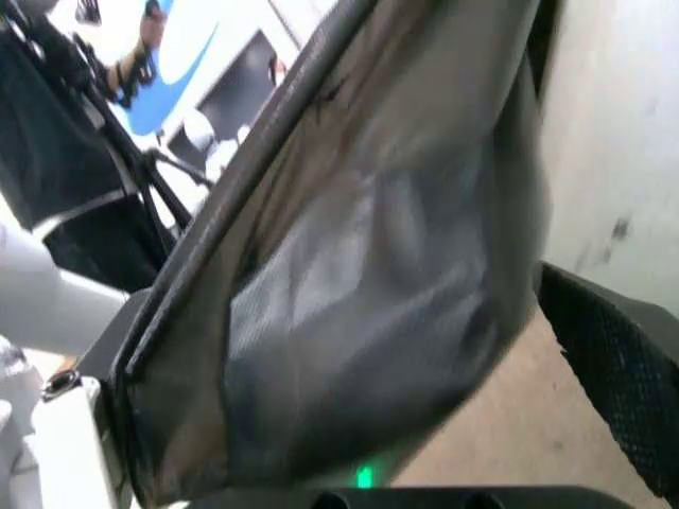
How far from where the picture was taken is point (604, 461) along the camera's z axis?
1.598 feet

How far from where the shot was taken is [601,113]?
21.13 inches

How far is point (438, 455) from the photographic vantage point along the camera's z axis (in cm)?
70.1

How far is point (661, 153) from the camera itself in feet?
1.609

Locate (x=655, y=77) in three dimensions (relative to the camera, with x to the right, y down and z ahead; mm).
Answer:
(411, -173, 439)

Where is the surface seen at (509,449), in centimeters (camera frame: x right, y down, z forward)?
(30.6, 25.5, 60.3)

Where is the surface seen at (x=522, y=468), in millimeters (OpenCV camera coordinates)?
(309, 263, 565)

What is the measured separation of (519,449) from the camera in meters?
0.588

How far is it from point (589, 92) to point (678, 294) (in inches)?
12.33

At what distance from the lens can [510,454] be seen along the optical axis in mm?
594

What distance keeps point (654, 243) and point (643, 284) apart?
0.071m

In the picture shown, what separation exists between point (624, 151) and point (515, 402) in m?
0.371

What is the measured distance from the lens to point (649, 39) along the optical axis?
41.8 centimetres

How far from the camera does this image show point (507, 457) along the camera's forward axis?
0.595m

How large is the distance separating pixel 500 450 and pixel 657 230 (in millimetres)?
387

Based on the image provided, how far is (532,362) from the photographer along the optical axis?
2.228ft
